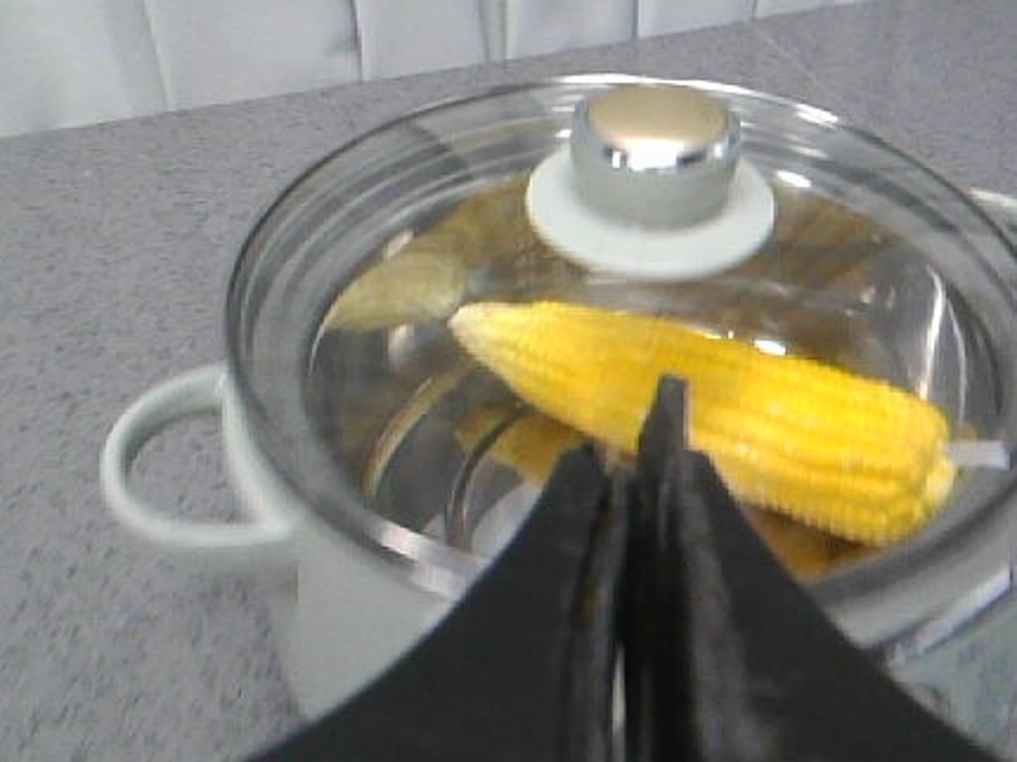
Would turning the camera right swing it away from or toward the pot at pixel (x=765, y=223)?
toward
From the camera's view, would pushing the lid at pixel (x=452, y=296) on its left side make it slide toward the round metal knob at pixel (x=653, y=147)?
yes
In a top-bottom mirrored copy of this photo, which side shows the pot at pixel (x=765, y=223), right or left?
right
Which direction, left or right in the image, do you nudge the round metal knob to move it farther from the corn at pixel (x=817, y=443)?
left
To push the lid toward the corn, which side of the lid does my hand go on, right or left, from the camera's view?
left
